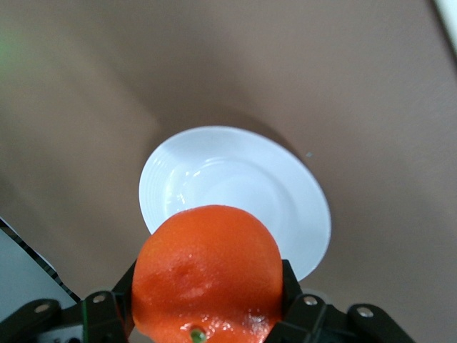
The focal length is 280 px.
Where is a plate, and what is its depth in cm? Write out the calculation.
Pixel: (227, 166)
Edge pixels: (145, 164), (330, 223)
Size in the image = sqrt((330 - 145)**2 + (223 - 164)**2) = 194 px
Real size ~ 20.3 cm
Depth = focal length * real size / size in the image = 280 * 20.3 / 194 = 29.3 cm
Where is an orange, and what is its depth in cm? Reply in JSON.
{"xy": [207, 285], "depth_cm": 11.2}
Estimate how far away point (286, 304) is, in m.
0.12
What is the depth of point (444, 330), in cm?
32.2
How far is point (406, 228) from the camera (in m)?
0.28
